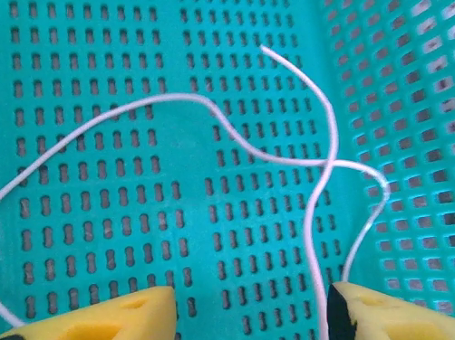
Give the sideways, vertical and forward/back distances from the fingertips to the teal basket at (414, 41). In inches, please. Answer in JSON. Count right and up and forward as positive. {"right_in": 3.3, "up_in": 2.1, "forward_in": 4.8}
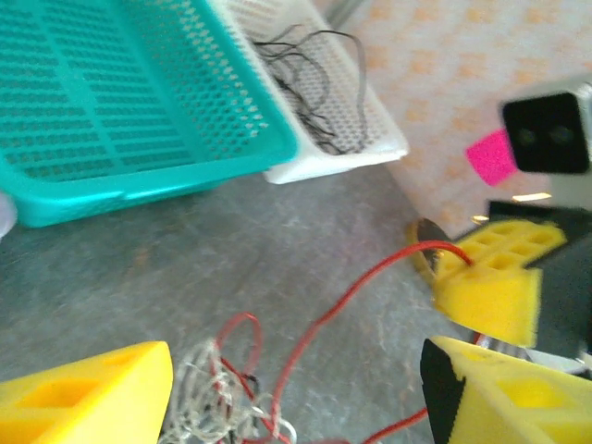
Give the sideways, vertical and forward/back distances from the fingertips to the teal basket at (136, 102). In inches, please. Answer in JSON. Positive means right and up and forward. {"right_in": -7.0, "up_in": 0.7, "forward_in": 13.6}
